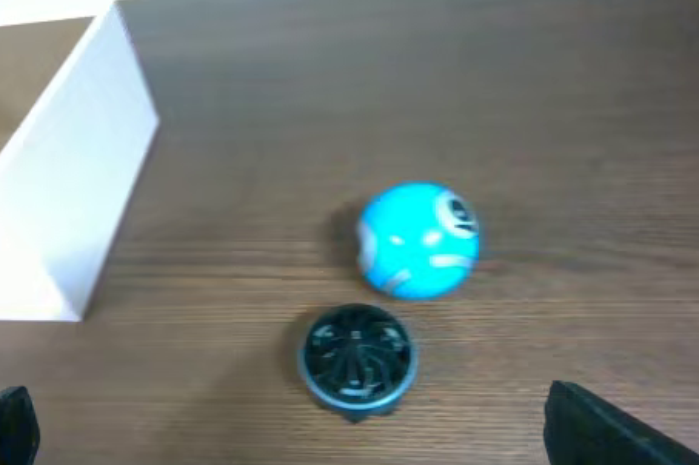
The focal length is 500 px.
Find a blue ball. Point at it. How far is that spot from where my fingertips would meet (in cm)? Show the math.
Where the fingertips would meet: pixel (276, 414), depth ≈ 9.5 cm
Blue ball: pixel (416, 230), depth ≈ 23.2 cm
Ahead = object depth − fingertip depth = 23.2 − 9.5 = 13.7 cm
Right of the fingertips ≈ 6.5 cm
Down from the fingertips ≈ -3.5 cm
Distance = √(ahead² + right² + down²) = √(13.7² + 6.5² + (-3.5)²) = 15.6 cm
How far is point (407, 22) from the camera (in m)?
0.474
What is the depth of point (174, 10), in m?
0.555
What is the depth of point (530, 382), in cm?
23.3
